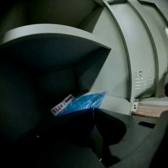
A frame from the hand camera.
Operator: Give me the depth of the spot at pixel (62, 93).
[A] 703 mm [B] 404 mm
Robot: [B] 404 mm
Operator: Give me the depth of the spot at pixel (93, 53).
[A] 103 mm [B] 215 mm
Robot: [B] 215 mm
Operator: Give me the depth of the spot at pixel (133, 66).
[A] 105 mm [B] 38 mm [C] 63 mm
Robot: [A] 105 mm
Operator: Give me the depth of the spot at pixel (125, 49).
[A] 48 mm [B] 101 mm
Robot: [B] 101 mm
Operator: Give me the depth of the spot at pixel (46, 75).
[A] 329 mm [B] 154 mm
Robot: [A] 329 mm
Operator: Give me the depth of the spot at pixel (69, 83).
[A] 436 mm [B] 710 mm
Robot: [A] 436 mm
